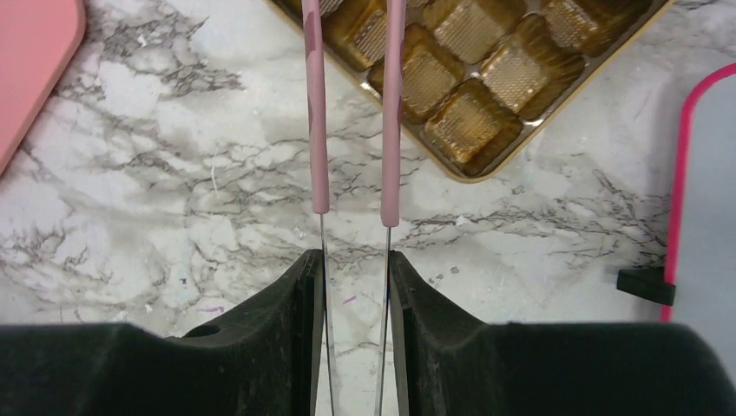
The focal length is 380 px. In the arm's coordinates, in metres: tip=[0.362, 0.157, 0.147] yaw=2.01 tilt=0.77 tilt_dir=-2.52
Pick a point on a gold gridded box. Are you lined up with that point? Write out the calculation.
Gold gridded box: at (469, 121)
Where the gripper would land if it went straight down: (396, 214)
Gap right in the image ≈ 0.050 m
Gap up in the image ≈ 0.065 m
Image right, in the arm's axes = (cos(yaw), sin(yaw)) = (cos(2.01), sin(2.01)) = (-0.425, 0.905)
Image up, in the arm's axes = (-sin(yaw), cos(yaw)) = (-0.905, -0.425)
Move = gap right × image right + gap up × image up = 0.050 × (-0.425, 0.905) + 0.065 × (-0.905, -0.425) = (-0.080, 0.018) m
Goal = tip + move = (0.362, 0.157) + (-0.080, 0.018) = (0.282, 0.175) m
Distance to move = √((-0.080)² + 0.018²) = 0.082 m
Lined up (within 0.02 m)? 0.082 ≥ 0.02, so no
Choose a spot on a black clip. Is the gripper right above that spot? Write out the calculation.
Black clip: at (647, 284)
Where the gripper would land if it went straight down: (396, 214)
Gap right in the image ≈ 0.158 m
Gap up in the image ≈ -0.039 m
Image right, in the arm's axes = (cos(yaw), sin(yaw)) = (cos(2.01), sin(2.01)) = (-0.425, 0.905)
Image up, in the arm's axes = (-sin(yaw), cos(yaw)) = (-0.905, -0.425)
Move = gap right × image right + gap up × image up = 0.158 × (-0.425, 0.905) + (-0.039) × (-0.905, -0.425) = (-0.032, 0.160) m
Goal = tip + move = (0.362, 0.157) + (-0.032, 0.160) = (0.330, 0.317) m
Distance to move = √((-0.032)² + 0.160²) = 0.163 m
Lined up (within 0.02 m)? 0.163 ≥ 0.02, so no
